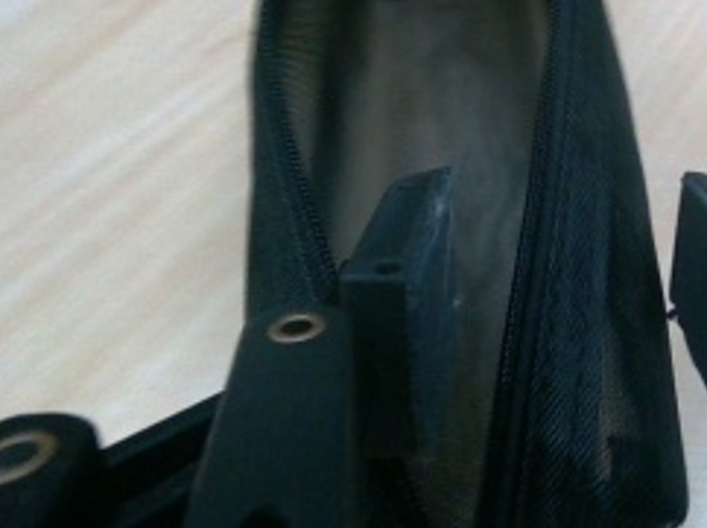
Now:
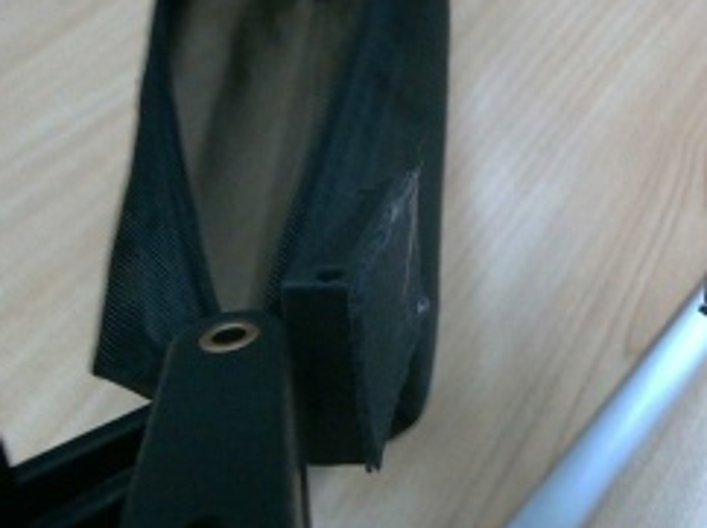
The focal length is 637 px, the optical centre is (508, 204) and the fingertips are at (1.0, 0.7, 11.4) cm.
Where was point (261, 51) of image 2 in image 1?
[344, 64]
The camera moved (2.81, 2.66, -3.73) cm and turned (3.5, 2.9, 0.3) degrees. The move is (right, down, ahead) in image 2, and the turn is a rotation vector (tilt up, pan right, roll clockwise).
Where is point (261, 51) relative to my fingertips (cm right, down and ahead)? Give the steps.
Match in image 1: (344, 64)
Lens distortion: small
Corrected for the turn = (344, 64) rotated by (-3.5, -2.9, -0.3) degrees = (311, 104)
Shift in y = 104 − 51 = 53 px
Pixels from centre = 104 − 204 = -100 px
Depth = (focal length × move down − pixels from centre × move ahead) / shift = (637 × 2.66 − (-100) × (-3.73)) / 53 = (1694.42 − 373) / 53 = 1321.42 / 53 = 24.9 cm
Right of the camera = (x − centre x) × depth / focal length = (261 − 508) × 24.9 / 637 = -9.7 cm
Down from the camera = (y − centre y) × depth / focal length = (51 − 204) × 24.9 / 637 = -6.0 cm
From the fingertips = (right, down, depth) − fingertips = (-9.7, -6.0, 24.9) − (1.0, 0.7, 11.4) = (-10.7, -6.7, 13.5) cm
Between the fingers? no
